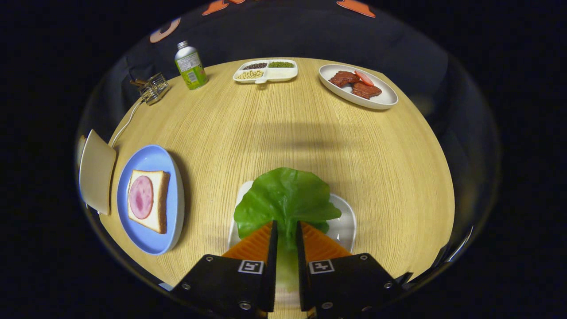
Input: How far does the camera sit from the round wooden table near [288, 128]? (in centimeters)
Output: 21.0cm
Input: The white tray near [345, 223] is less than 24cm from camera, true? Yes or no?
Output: Yes
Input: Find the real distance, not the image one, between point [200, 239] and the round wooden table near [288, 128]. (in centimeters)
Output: 21.9cm
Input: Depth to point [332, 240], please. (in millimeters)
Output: 98mm
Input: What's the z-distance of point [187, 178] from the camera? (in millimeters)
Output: 176mm
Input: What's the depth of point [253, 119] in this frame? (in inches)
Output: 8.7in
